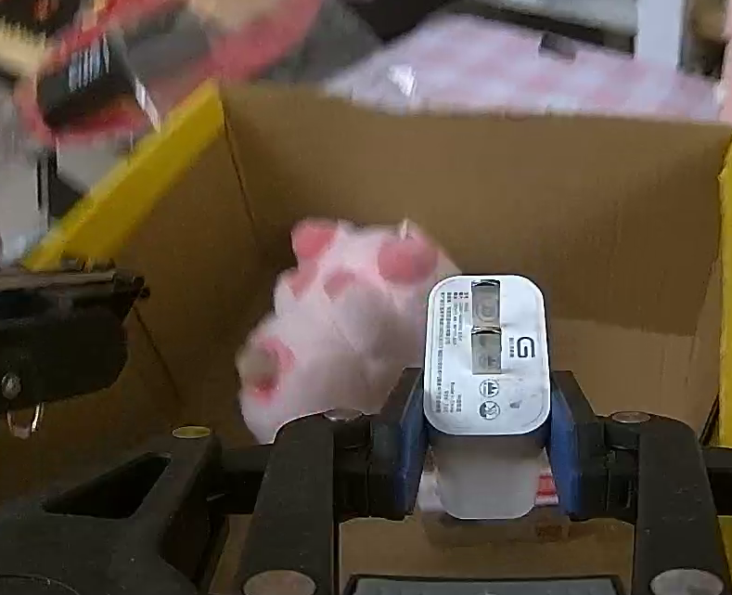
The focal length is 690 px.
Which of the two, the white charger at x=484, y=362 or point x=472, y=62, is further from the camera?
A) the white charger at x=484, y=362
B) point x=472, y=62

B

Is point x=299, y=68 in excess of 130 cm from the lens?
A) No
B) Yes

A

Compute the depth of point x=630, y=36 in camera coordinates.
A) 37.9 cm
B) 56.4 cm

B

